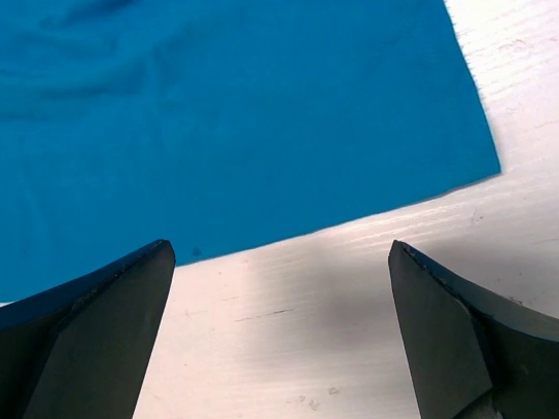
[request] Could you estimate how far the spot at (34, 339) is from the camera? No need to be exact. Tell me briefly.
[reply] About 7cm.
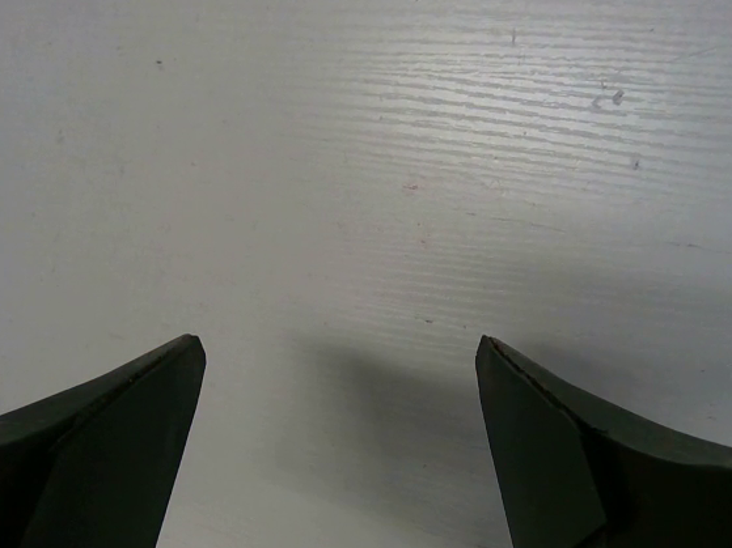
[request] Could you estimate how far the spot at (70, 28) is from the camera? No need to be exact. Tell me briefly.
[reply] About 24cm.
